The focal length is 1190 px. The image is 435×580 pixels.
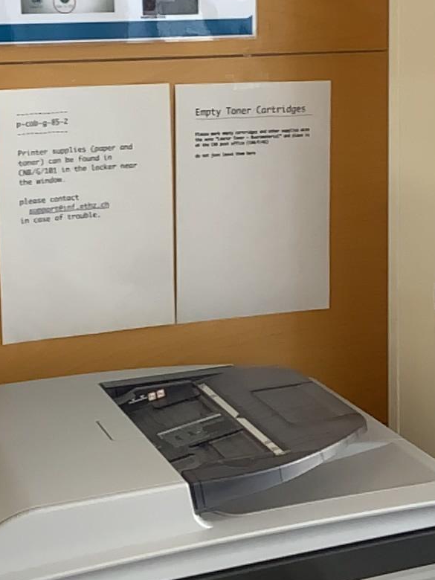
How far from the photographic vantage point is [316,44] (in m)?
1.47

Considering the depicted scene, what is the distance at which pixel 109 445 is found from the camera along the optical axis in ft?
3.58

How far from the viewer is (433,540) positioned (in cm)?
112

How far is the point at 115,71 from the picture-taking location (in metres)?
1.38

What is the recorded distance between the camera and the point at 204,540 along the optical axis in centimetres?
103

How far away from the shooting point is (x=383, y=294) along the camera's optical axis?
4.76 ft

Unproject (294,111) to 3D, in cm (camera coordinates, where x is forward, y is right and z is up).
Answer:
(147, 10, 22)

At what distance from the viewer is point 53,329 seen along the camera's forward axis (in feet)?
4.67

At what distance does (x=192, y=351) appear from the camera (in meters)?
1.49

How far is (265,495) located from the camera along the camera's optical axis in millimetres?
1104
